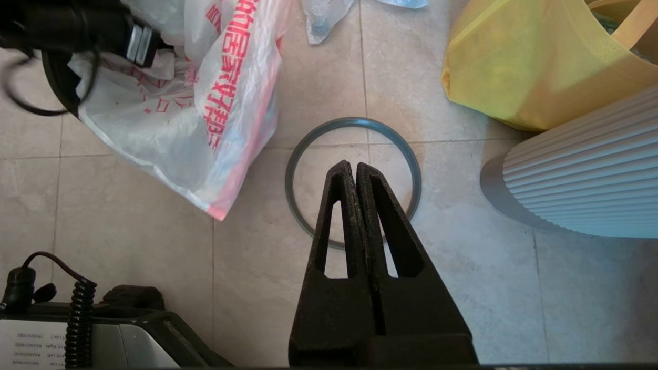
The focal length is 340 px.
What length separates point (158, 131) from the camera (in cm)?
36.5

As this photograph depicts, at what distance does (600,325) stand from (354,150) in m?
0.56

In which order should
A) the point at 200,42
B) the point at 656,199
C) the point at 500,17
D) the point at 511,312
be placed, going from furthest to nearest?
the point at 511,312 → the point at 500,17 → the point at 200,42 → the point at 656,199

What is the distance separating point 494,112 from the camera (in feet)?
1.91

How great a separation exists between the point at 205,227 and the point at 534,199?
1.841 ft

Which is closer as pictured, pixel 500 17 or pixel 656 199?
pixel 656 199

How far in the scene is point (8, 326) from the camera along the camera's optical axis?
37.5cm

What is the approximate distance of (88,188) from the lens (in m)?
0.64

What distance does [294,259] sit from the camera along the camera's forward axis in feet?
2.06

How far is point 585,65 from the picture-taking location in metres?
0.39

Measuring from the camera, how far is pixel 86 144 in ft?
2.14

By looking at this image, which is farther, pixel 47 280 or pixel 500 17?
pixel 47 280

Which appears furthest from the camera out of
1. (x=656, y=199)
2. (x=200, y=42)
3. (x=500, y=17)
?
(x=500, y=17)

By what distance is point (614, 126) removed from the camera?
1.142 feet

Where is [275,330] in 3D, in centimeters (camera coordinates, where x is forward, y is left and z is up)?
(60.9, 9.8, -26.3)

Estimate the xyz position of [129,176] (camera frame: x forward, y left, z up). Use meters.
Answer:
(0.645, 0.386, 0.016)

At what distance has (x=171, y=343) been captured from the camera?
38.7cm

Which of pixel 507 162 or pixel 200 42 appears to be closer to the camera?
pixel 200 42

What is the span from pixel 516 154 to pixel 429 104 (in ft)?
0.65

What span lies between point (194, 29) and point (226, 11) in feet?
0.15

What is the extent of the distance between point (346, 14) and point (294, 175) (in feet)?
1.12

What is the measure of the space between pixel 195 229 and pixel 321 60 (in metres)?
0.41

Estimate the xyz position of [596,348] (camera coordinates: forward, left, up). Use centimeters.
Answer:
(60.5, -48.4, -29.7)
